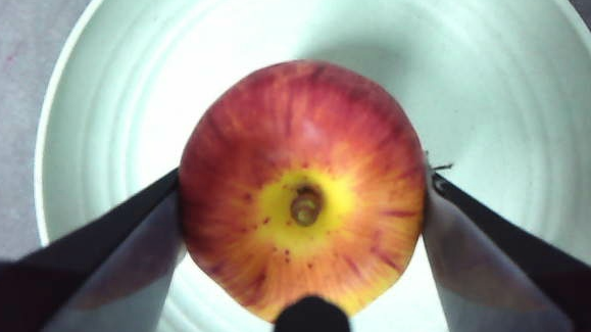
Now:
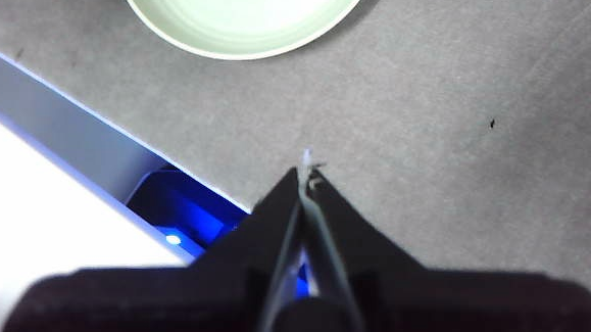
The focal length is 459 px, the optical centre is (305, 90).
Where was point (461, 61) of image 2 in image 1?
out of view
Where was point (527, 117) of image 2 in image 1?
out of view
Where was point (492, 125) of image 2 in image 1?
out of view
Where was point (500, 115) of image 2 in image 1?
out of view
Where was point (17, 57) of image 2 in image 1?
out of view
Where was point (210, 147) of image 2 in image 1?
out of view
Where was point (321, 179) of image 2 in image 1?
on the gripper
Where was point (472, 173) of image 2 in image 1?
out of view
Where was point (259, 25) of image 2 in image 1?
out of view
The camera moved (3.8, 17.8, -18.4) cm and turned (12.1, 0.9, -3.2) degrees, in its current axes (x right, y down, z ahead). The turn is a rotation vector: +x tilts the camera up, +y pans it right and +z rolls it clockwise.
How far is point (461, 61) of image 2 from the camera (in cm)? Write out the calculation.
In image 1: out of view, so can't triangulate
Depth by eye ≈ 31.4 cm
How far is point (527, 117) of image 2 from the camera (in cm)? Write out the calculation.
In image 1: out of view, so can't triangulate
Depth by eye ≈ 30.0 cm
